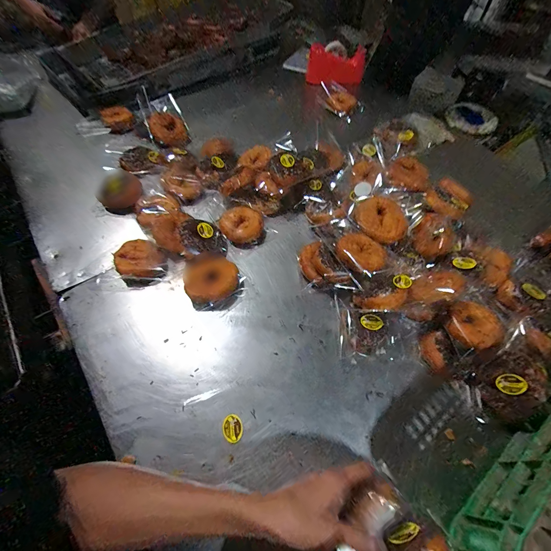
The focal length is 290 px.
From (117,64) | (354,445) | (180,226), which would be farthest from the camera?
(117,64)

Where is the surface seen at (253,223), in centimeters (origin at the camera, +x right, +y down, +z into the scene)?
(-5.1, -12.0, 66.6)

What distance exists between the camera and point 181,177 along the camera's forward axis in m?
0.73

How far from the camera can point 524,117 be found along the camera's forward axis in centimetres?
168.6

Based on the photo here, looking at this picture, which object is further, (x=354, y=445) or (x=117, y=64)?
(x=117, y=64)

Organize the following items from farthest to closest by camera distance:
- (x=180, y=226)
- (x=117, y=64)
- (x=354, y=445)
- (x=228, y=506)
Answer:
(x=117, y=64), (x=180, y=226), (x=354, y=445), (x=228, y=506)

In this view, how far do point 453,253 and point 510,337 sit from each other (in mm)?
191

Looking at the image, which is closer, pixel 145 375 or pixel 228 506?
pixel 228 506

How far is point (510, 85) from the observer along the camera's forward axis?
1.69m

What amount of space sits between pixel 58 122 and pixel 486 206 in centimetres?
220.1

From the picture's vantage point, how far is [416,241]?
0.57 metres

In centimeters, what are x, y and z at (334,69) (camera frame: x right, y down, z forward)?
(21.8, -75.4, 105.7)

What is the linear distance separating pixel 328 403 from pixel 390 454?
0.12m

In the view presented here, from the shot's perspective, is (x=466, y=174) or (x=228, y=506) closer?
(x=228, y=506)

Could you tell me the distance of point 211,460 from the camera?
435 millimetres

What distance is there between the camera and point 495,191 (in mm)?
1800

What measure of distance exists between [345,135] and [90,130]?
0.82m

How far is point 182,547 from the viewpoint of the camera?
0.39 metres

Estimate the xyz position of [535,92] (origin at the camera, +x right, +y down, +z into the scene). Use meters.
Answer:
(1.477, -1.038, 1.635)

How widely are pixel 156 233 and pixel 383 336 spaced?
504 millimetres

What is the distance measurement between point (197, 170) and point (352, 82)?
2.639 ft

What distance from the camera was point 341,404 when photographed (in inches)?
19.51

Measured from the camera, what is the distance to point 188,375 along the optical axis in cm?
50.1
